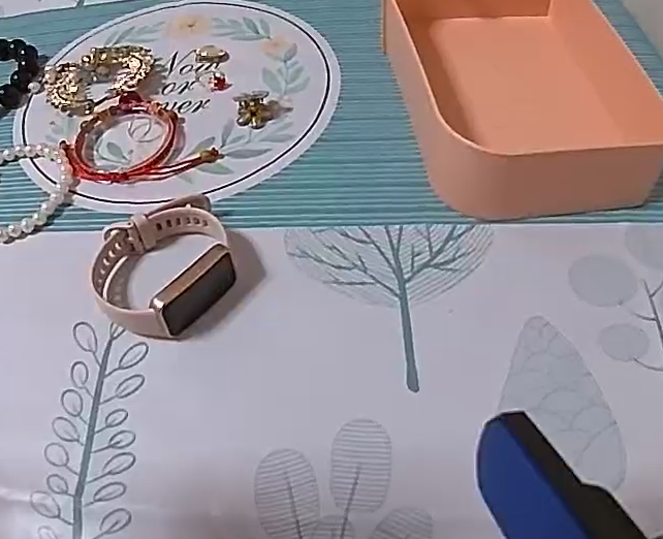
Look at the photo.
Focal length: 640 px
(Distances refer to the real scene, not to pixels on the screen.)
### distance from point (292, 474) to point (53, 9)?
Approximately 403 mm.

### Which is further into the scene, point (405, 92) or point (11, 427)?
Point (405, 92).

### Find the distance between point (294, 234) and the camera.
Approximately 300 mm.

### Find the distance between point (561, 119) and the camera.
Approximately 345 mm.

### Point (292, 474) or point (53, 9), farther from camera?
Point (53, 9).

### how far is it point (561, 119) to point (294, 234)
Approximately 174 mm.

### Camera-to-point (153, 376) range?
Approximately 256 mm.

